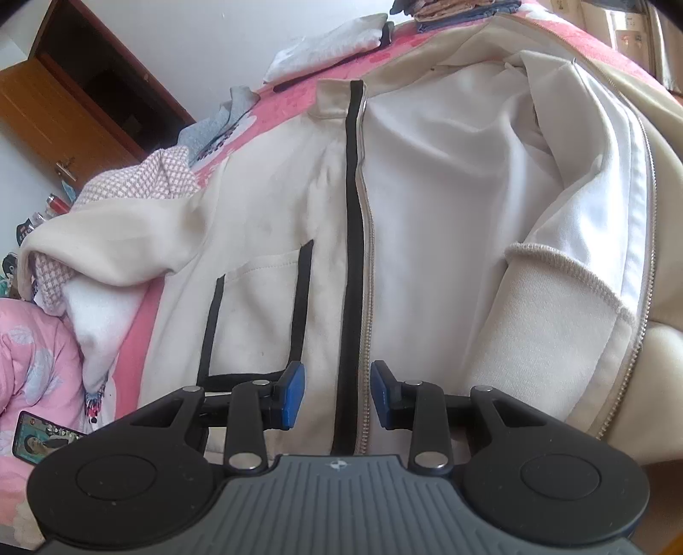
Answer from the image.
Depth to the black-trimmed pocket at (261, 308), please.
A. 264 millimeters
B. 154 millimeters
A.
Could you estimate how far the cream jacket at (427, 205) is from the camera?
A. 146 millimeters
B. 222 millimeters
B.
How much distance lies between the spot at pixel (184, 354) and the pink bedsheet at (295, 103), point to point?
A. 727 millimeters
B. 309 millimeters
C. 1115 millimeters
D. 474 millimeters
D.
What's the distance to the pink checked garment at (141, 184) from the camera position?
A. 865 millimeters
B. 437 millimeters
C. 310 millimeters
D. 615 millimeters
B.
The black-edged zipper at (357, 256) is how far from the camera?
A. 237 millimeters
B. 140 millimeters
A.
